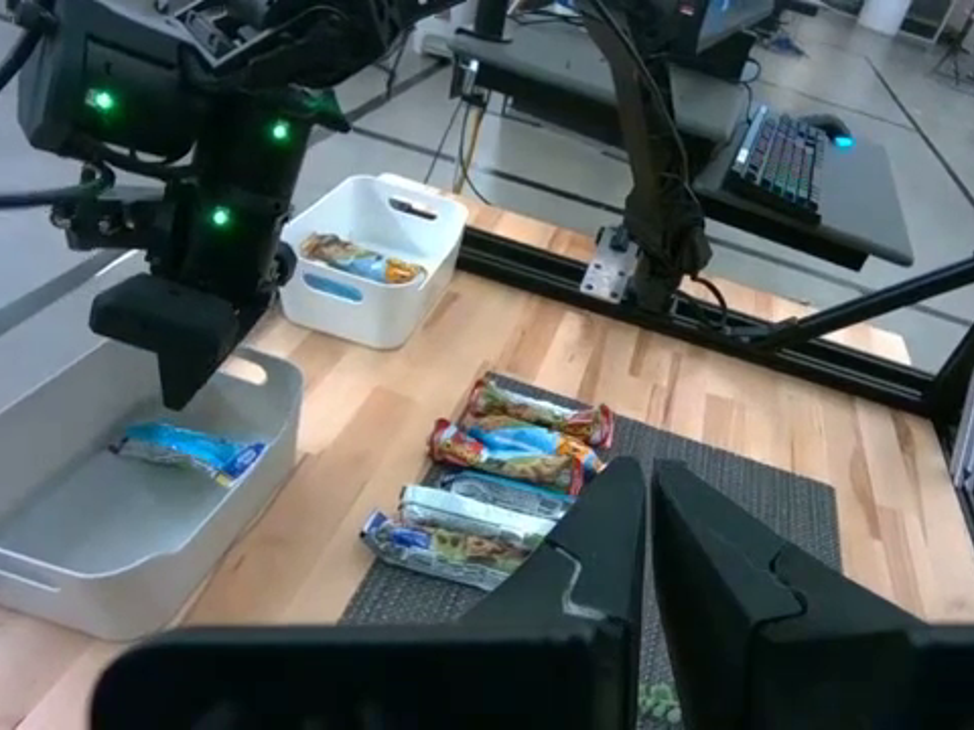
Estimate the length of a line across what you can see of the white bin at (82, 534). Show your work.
True span ≈ 15.5 cm
Edge pixels: (28, 393), (222, 551)
Span in the image = sqrt((222 - 28)^2 + (551 - 393)^2) = 250 px
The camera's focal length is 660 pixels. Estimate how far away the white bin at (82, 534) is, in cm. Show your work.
Distance = focal length * true span / span in the image = 660 * 15.5 / 250 = 40.9 cm
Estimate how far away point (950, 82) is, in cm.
559.4
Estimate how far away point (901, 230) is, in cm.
104.3
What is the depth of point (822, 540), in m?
0.579
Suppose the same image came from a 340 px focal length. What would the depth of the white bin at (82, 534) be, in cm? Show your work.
Distance = focal length * true span / span in the image = 340 * 15.5 / 250 = 21.1 cm
